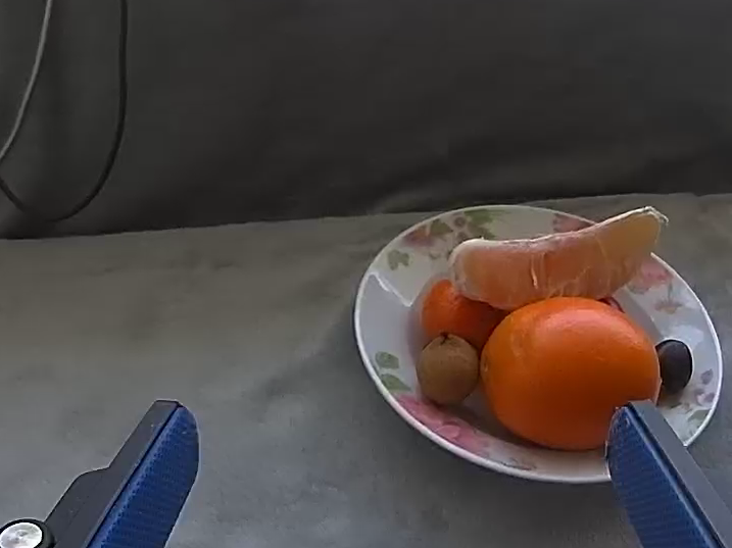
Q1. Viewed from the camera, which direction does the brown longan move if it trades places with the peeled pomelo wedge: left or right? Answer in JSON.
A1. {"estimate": "right"}

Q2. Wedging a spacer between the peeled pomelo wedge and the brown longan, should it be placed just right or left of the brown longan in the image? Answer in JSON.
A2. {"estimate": "right"}

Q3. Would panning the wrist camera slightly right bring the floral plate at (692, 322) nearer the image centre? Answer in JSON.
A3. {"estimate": "yes"}

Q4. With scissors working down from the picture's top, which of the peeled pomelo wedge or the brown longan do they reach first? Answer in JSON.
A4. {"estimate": "the peeled pomelo wedge"}

